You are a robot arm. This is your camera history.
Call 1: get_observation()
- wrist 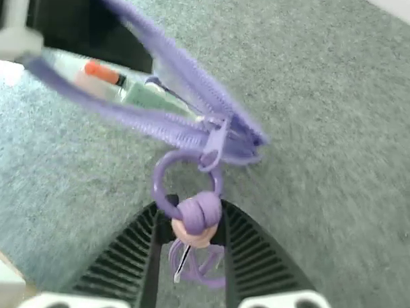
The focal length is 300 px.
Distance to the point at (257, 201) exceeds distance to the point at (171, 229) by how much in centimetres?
17.9 centimeters.
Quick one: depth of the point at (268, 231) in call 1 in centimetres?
28.7 centimeters.
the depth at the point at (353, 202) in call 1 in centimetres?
29.7 centimeters.
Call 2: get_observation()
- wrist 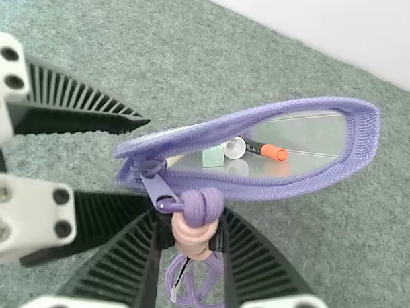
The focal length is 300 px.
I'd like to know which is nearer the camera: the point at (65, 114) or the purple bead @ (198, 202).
The purple bead @ (198, 202).
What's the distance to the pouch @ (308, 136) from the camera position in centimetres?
36.7 centimeters.
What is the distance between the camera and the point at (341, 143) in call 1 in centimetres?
32.0 centimeters.
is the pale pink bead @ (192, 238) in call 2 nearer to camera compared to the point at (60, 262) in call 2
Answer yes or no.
Yes.
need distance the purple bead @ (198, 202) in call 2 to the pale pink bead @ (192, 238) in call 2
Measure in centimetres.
1.4 centimeters.
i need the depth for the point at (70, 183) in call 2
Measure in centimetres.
29.9 centimeters.
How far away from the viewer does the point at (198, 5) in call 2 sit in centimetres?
42.1 centimeters.
